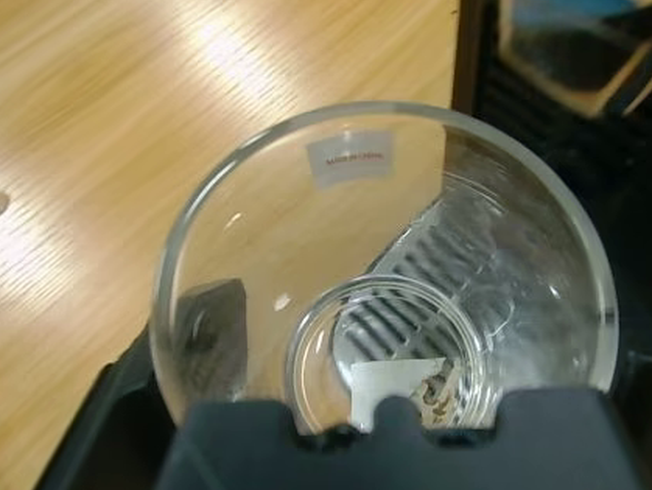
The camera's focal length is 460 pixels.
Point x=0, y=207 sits 9.4 in from the camera.
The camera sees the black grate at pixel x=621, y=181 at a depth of 3.7 in.
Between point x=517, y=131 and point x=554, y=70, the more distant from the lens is point x=517, y=131.
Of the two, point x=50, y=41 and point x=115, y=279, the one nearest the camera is point x=115, y=279.
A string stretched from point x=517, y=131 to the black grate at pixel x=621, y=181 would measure 1.1 in.
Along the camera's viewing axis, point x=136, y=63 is 10.5 in out.
